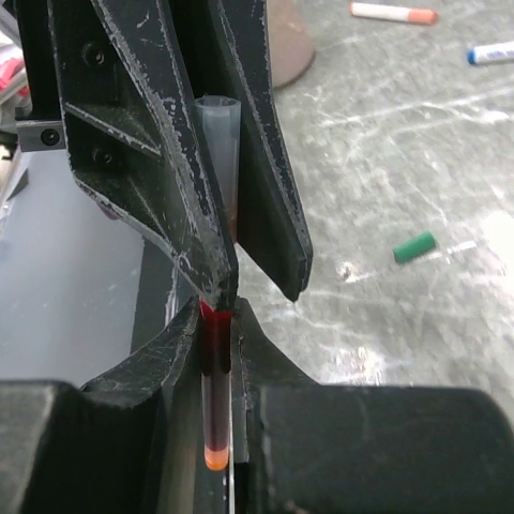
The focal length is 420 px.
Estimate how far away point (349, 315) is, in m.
0.33
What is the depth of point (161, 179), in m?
0.11
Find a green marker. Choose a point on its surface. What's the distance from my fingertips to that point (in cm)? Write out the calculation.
Where the fingertips would meet: at (217, 307), depth ≈ 14.9 cm
Green marker: at (423, 243), depth ≈ 32.3 cm
Ahead = object depth − fingertip depth = 32.3 − 14.9 = 17.4 cm
Right of the fingertips ≈ 15.2 cm
Down from the fingertips ≈ -2.7 cm
Total distance = √(ahead² + right² + down²) = √(17.4² + 15.2² + (-2.7)²) = 23.3 cm
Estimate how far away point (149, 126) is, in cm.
11.2
